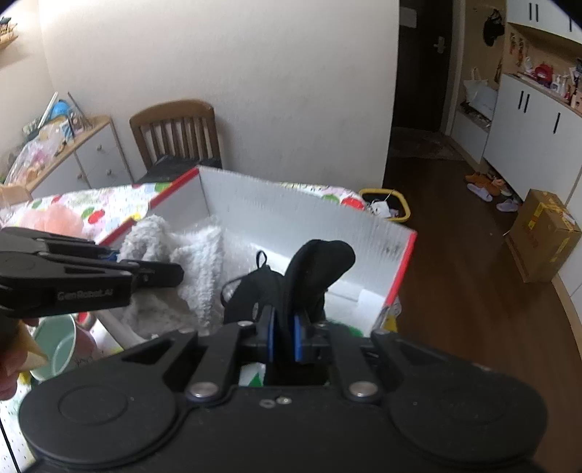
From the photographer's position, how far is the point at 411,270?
1.25 metres

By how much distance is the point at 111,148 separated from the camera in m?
1.03

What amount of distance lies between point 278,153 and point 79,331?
108.5cm

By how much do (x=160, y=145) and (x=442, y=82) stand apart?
261.9cm

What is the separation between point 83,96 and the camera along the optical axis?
883mm

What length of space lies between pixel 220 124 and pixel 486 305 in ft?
4.97

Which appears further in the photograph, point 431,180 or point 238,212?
point 431,180

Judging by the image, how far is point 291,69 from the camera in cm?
87.8

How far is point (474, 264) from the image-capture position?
48.37 inches

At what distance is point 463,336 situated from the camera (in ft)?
3.18

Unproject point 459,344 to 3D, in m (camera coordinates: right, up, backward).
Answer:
(0.756, -0.416, -0.949)

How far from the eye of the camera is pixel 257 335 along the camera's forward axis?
0.10m

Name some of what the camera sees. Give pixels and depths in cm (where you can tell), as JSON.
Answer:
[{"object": "wooden chair", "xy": [175, 135], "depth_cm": 107.1}, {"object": "taped cardboard carton", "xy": [546, 237]}]

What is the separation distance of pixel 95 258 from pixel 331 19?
1056 millimetres

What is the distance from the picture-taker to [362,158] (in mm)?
1144

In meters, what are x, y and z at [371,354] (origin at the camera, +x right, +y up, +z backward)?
(0.031, -0.038, -0.088)

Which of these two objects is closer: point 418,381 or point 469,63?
point 418,381

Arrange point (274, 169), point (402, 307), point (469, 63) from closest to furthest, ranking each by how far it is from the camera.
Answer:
point (402, 307), point (274, 169), point (469, 63)
